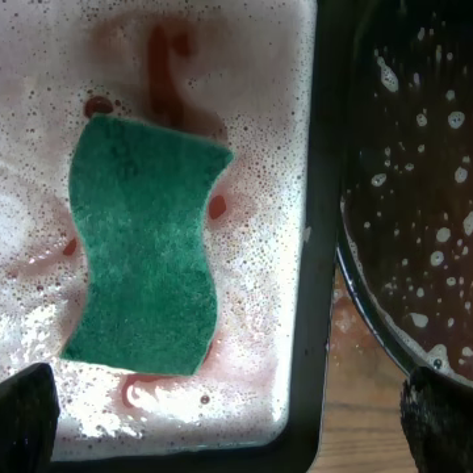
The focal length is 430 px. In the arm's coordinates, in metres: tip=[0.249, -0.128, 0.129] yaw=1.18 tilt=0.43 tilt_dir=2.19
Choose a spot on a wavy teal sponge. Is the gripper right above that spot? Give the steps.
Wavy teal sponge: pixel (146, 170)
Spot straight below the gripper: (172, 285)
Error right in the picture ≈ -0.013 m
Error up in the picture ≈ 0.054 m
Picture right, in the arm's axes = (cos(yaw), sin(yaw)) = (cos(1.18), sin(1.18)) = (0.381, 0.925)
Picture up, in the arm's axes = (-sin(yaw), cos(yaw)) = (-0.925, 0.381)
Move = error right × picture right + error up × picture up = -0.013 × (0.381, 0.925) + 0.054 × (-0.925, 0.381) = (-0.055, 0.009) m
Target = tip + move = (0.249, -0.128) + (-0.055, 0.009) = (0.194, -0.119) m
Length of the move = √((-0.055)² + 0.009²) = 0.056 m
Lined up (within 0.02 m)? 0.056 ≥ 0.02, so no
